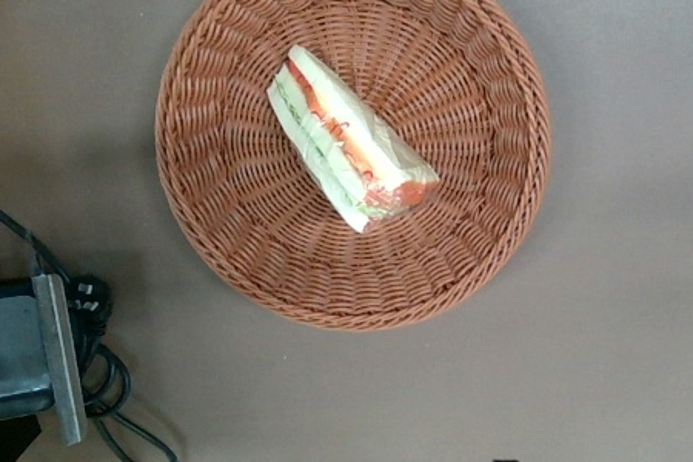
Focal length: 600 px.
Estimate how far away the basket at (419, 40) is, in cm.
44.1
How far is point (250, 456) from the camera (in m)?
0.595
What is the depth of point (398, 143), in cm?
43.3
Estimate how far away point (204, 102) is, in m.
0.455
